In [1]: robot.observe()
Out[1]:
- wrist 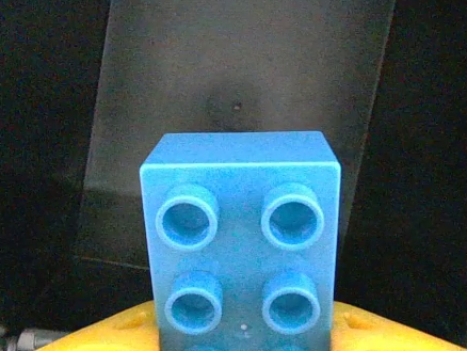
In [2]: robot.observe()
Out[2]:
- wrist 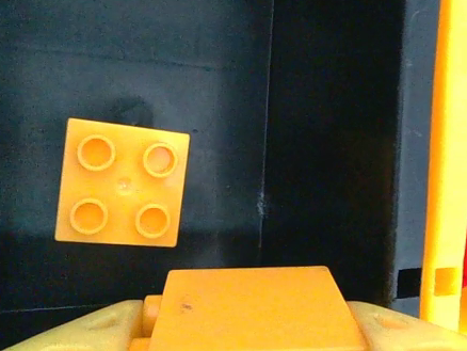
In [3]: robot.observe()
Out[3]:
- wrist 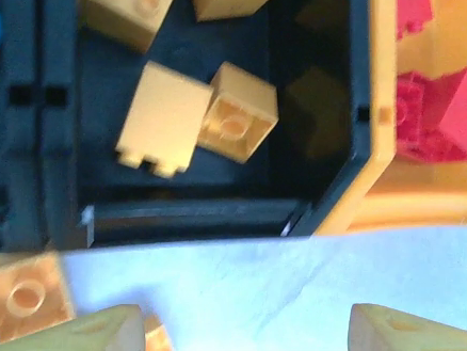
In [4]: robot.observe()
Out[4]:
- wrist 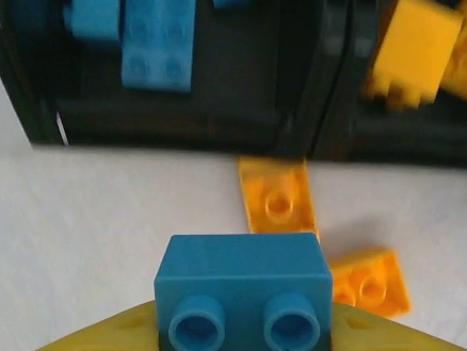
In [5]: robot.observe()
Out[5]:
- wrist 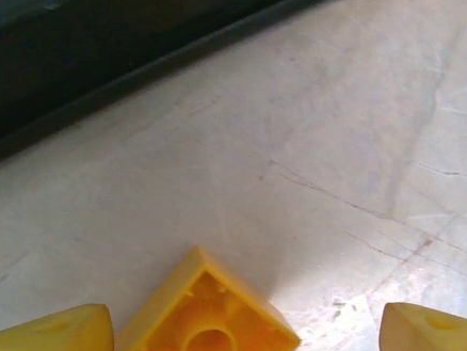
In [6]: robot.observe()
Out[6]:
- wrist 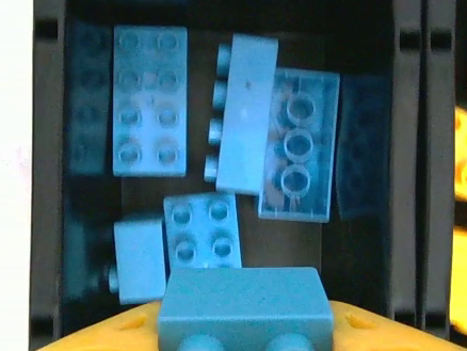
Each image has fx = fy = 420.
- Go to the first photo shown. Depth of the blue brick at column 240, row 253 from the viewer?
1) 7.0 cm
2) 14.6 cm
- 1) 7.0 cm
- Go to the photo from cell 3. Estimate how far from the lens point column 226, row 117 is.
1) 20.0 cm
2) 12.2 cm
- 1) 20.0 cm
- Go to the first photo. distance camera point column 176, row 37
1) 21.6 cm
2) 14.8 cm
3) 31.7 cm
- 2) 14.8 cm
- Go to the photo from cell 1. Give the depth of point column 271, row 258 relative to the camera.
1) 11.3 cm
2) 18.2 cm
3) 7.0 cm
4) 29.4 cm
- 3) 7.0 cm
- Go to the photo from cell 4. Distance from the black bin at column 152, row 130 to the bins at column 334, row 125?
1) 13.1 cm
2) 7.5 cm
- 2) 7.5 cm
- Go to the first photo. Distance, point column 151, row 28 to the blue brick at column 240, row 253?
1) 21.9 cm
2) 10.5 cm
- 2) 10.5 cm
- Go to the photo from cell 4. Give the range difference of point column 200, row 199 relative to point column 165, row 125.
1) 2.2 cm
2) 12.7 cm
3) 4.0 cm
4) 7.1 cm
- 3) 4.0 cm
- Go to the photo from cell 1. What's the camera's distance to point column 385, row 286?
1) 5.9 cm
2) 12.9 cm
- 2) 12.9 cm
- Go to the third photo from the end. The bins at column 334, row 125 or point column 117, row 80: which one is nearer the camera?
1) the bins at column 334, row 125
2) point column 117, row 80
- 1) the bins at column 334, row 125
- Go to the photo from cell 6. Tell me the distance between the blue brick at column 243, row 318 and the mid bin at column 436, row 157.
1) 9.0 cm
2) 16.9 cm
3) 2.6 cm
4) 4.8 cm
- 1) 9.0 cm
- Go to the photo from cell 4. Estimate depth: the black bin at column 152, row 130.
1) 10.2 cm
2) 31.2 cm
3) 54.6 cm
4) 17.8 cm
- 4) 17.8 cm
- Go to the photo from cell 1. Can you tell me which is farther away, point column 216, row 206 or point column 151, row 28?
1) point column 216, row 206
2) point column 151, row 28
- 2) point column 151, row 28
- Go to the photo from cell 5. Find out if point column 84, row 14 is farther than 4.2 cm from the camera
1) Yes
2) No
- 1) Yes
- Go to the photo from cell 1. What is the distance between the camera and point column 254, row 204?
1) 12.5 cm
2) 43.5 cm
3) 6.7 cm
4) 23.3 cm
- 3) 6.7 cm
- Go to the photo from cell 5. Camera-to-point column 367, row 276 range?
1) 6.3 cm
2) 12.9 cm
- 2) 12.9 cm
